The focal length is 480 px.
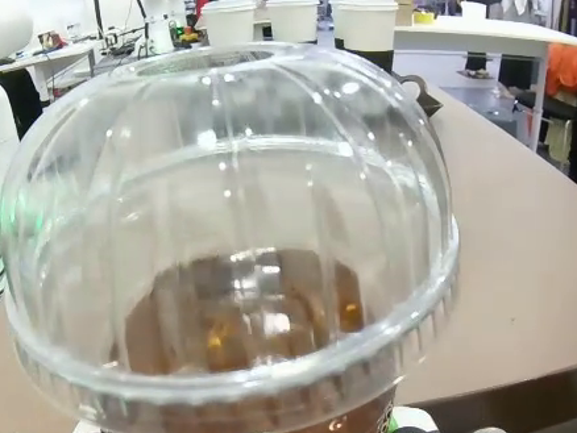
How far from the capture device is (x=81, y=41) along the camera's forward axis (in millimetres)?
2287

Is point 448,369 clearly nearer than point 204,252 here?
No

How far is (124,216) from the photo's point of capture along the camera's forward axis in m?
0.080

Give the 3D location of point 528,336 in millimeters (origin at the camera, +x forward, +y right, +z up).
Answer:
(287, 164, -79)

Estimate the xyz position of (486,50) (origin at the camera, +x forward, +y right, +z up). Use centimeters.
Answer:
(188.3, 87.1, 73.0)

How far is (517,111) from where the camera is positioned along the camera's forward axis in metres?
2.716

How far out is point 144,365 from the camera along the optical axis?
7.5cm

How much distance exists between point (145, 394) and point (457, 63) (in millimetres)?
5704

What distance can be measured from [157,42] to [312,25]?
1.741 m

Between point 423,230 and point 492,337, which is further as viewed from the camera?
point 492,337

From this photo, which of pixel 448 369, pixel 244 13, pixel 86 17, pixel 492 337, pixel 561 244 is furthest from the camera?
pixel 86 17

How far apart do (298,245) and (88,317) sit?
0.127ft

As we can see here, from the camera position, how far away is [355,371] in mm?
76

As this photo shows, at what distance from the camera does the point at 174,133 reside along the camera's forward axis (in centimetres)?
8.4

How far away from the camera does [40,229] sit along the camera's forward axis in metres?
0.080

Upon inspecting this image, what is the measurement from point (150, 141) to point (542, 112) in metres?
2.615

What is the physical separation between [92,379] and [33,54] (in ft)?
8.376

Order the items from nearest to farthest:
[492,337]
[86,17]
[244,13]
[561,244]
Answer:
[492,337]
[561,244]
[244,13]
[86,17]

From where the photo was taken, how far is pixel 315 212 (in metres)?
0.083

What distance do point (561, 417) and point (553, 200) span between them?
11.69 inches

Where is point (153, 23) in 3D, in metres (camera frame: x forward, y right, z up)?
(2.235, -0.677, 0.998)

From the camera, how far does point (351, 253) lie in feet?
0.270
